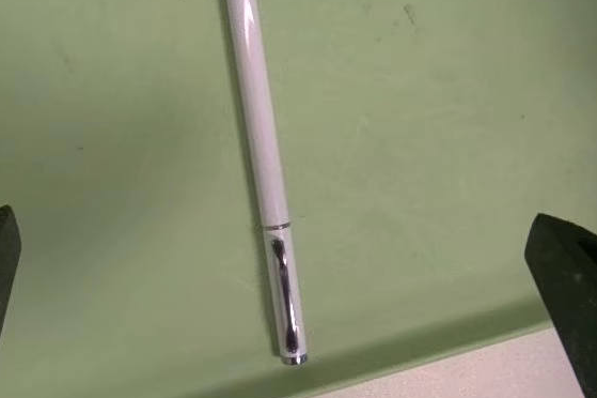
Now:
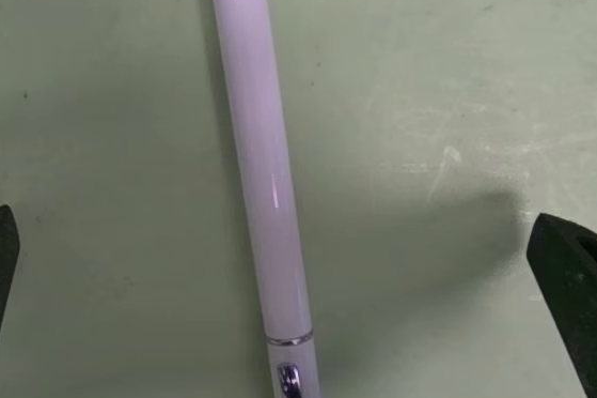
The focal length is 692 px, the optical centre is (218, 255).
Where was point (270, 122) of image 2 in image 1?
[264, 100]
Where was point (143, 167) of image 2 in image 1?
[190, 128]
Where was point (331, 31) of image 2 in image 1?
[295, 51]
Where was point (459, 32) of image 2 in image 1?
[364, 52]
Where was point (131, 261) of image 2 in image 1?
[183, 185]
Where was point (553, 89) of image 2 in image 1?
[416, 84]
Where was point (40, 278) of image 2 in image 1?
[127, 196]
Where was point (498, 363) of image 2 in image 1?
[398, 246]
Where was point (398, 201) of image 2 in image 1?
[336, 148]
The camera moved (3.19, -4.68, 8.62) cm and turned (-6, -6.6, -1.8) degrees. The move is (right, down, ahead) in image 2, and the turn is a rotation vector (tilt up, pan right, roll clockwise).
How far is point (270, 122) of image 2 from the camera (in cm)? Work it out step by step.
Same point in image 1: (264, 100)
Lens distortion: small
Without the rotation = (264, 100) rotated by (6, 6.6, 1.8) degrees = (354, 22)
Parallax in y = 22 − 122 = -100 px
Pixels from centre = 22 − 255 = -233 px
Depth = (focal length × move down − pixels from centre × move ahead) ÷ parallax = (692 × (-4.68) − (-233) × 8.62) ÷ (-100) = (-3238.56 − (-2008.46)) ÷ (-100) = -1230.1 ÷ (-100) = 12.3 cm
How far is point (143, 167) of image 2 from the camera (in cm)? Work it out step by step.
Same point in image 1: (190, 128)
Lens distortion: small
Without the rotation = (190, 128) rotated by (6, 6.6, 1.8) degrees = (275, 51)
Parallax in x = 275 − 143 = 132 px
Pixels from centre = 275 − 218 = 57 px
Depth = (focal length × move right − pixels from centre × move ahead) ÷ parallax = (692 × 3.19 − 57 × 8.62) ÷ 132 = (2207.48 − 491.34) ÷ 132 = 1716.14 ÷ 132 = 13.0 cm
